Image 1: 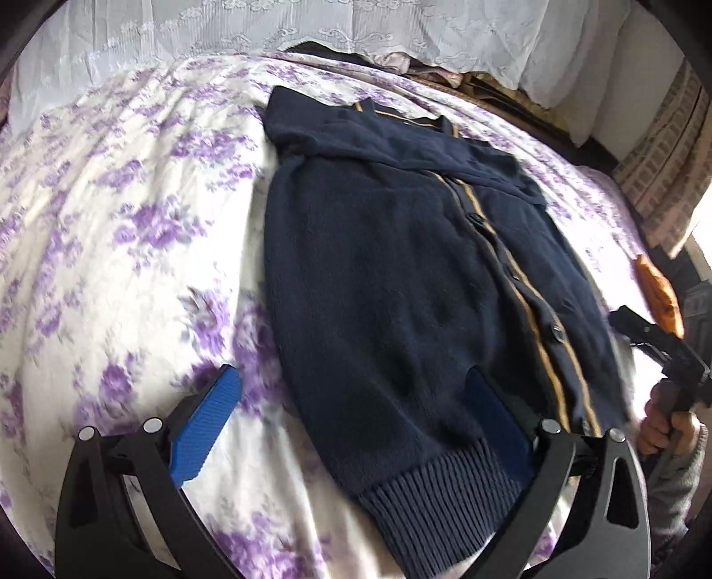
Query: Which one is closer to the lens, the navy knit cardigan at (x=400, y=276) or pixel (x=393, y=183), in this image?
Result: The navy knit cardigan at (x=400, y=276).
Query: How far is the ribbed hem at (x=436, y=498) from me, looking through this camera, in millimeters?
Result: 91 mm.
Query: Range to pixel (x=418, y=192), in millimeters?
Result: 200 mm.
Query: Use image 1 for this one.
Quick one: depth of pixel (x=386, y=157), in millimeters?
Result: 219 mm.
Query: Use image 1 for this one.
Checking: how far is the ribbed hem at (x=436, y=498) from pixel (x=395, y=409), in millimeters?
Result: 49 mm.
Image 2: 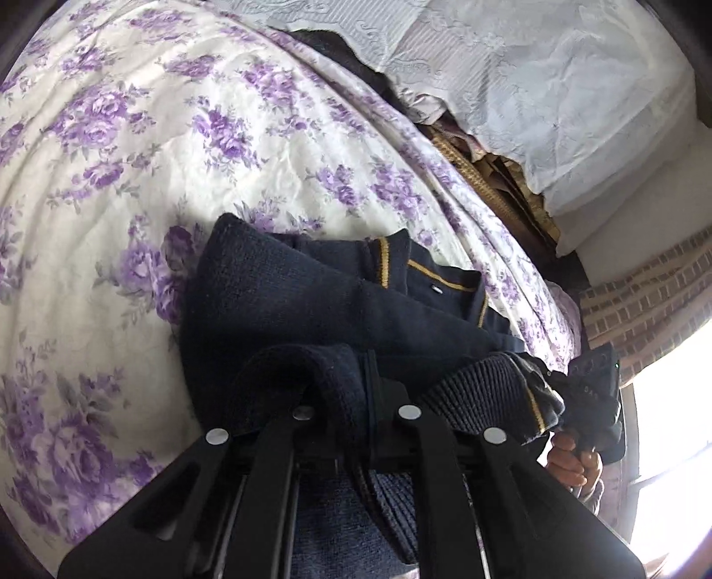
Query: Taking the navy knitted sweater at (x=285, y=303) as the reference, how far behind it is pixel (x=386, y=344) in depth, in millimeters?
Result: 36 mm.
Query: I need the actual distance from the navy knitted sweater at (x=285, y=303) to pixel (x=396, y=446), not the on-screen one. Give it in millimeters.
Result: 75 mm.
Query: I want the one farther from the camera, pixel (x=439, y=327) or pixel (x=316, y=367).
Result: Pixel (x=439, y=327).
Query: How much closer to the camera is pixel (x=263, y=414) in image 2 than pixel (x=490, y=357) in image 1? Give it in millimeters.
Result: 43 mm.
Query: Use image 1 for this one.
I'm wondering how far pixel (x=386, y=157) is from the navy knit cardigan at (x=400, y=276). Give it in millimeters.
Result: 132 mm.
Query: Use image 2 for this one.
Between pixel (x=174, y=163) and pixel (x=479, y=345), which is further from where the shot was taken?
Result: Pixel (x=479, y=345).
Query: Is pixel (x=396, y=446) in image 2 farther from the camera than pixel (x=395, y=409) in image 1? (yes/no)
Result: No.
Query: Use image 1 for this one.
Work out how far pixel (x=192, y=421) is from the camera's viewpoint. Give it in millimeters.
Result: 69 mm.
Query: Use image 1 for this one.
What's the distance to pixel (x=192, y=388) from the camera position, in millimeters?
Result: 92 mm.
